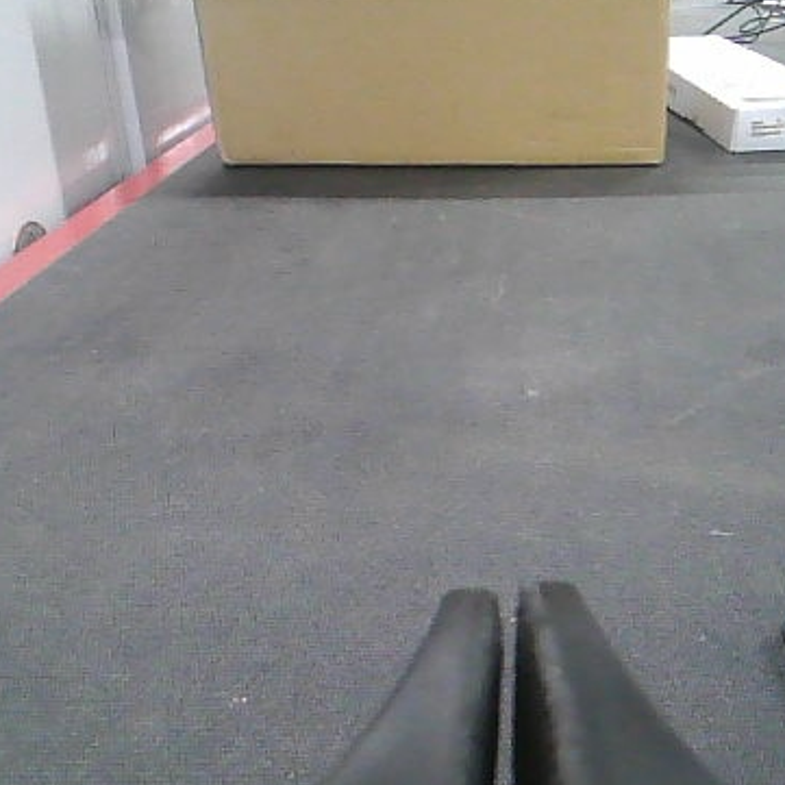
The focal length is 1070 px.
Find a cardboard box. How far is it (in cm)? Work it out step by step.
Location: (479, 40)
Endpoints: (203, 40), (666, 40)
Apparent span = 666 - 203 = 463 px
Physical span ≈ 44.7 cm
Depth = focal length * physical span / apparent span = 1070 * 44.7 / 463 = 103.3 cm
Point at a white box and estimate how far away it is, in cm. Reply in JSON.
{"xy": [749, 101], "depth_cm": 114.4}
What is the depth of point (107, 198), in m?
1.012
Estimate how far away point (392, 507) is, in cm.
48.0
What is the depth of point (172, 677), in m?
0.377
